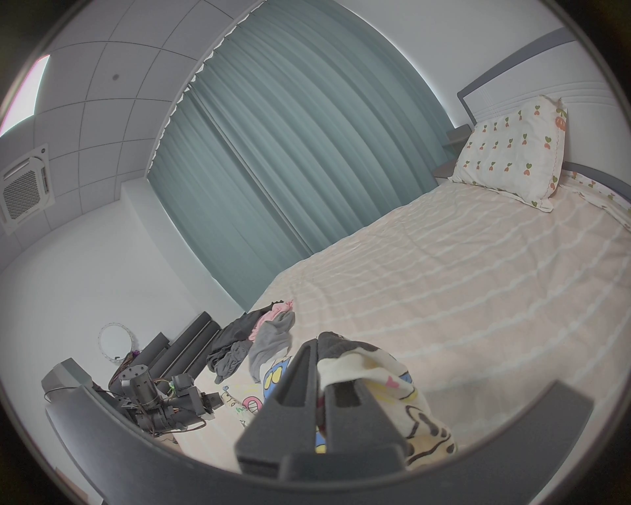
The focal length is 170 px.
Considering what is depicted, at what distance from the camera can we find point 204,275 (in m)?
2.284

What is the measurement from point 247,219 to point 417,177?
1.712m

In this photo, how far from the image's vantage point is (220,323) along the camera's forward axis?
2188mm

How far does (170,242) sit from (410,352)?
2.906 m

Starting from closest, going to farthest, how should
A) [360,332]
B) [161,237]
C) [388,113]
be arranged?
[360,332] < [388,113] < [161,237]

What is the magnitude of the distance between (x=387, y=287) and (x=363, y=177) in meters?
1.104

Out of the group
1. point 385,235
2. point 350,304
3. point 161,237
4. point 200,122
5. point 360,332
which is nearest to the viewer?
point 360,332

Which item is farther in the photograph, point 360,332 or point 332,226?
point 332,226

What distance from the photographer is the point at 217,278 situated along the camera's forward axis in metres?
2.377

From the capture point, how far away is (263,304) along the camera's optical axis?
3.745 ft

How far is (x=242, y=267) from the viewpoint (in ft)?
7.099

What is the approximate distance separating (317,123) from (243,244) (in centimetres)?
153.2

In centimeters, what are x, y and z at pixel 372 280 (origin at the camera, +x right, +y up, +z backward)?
(20.4, -10.1, -59.0)

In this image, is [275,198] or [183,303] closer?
[275,198]

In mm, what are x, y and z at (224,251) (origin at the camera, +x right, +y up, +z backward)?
(-1225, 13, -2119)

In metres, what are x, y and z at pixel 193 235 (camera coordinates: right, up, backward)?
(-1.784, 0.249, -2.143)

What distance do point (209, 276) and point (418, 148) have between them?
118.54 inches

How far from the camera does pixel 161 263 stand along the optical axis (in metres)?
1.915

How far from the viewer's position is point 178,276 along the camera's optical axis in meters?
1.956

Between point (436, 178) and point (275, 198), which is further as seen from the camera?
point (275, 198)

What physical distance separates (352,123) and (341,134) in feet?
0.401

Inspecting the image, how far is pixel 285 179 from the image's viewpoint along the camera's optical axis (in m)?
1.482

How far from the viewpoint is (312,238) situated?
1.686 metres
